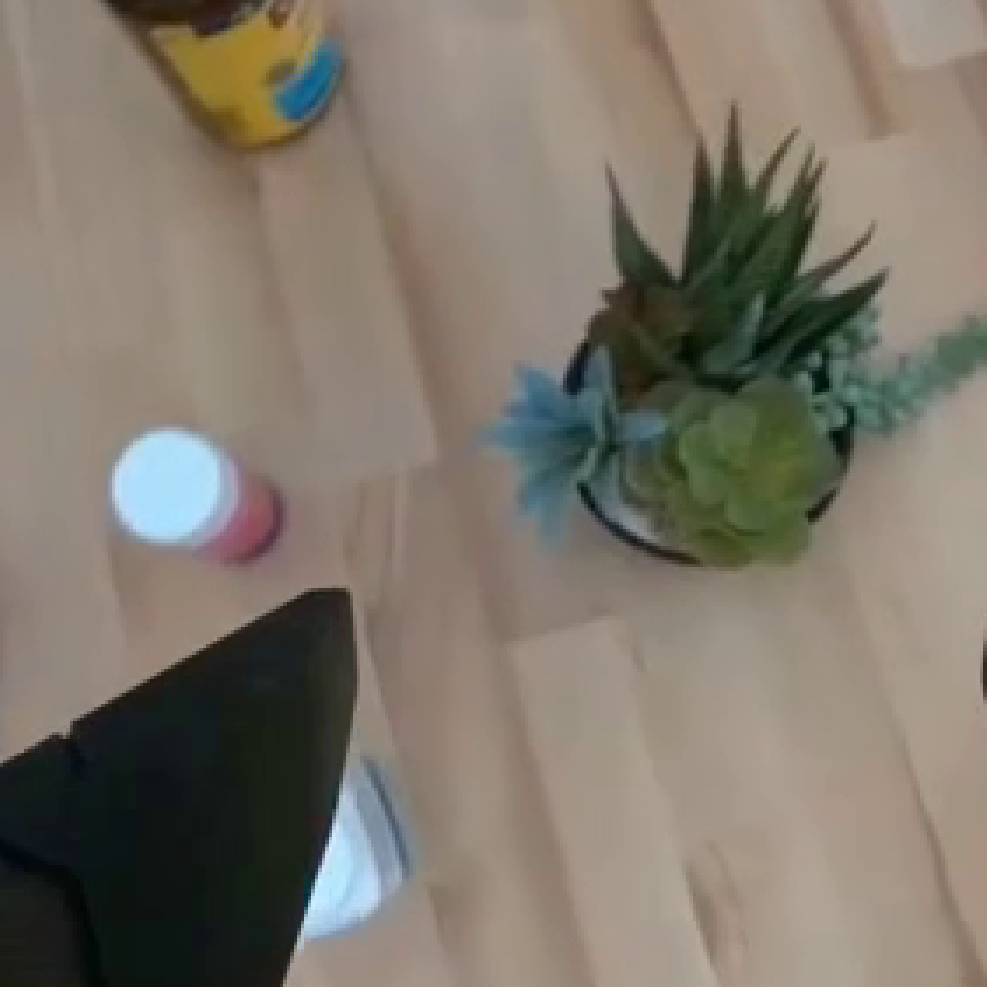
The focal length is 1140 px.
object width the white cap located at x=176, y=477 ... 1.6 inches
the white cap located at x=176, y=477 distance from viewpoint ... 15.0 inches
